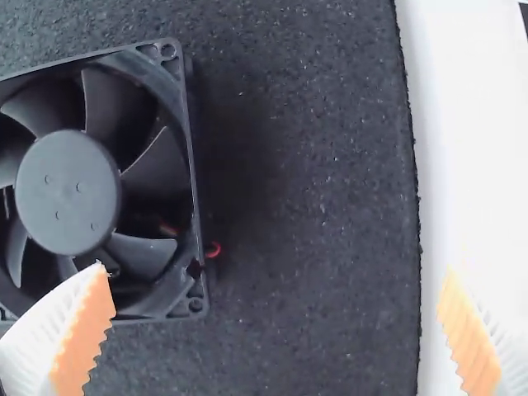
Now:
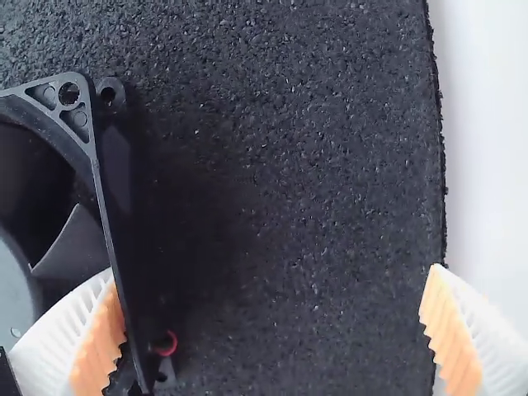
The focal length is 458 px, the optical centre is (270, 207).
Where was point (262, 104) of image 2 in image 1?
[285, 76]
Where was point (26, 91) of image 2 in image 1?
[136, 48]
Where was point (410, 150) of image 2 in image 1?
[385, 108]
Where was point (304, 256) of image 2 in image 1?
[314, 182]
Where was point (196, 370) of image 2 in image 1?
[231, 279]
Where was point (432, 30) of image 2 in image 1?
[399, 29]
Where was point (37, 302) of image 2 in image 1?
[123, 197]
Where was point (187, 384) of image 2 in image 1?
[223, 293]
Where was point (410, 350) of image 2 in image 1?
[398, 265]
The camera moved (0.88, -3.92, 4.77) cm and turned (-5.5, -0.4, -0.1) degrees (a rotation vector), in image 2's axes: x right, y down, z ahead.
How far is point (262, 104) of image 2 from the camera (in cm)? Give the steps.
Same point in image 1: (285, 76)
Lens distortion: too large to triangulate
Estimated depth ≈ 11.3 cm
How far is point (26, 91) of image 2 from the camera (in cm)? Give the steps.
Same point in image 1: (136, 48)
Lens distortion: too large to triangulate
Estimated depth ≈ 7.9 cm
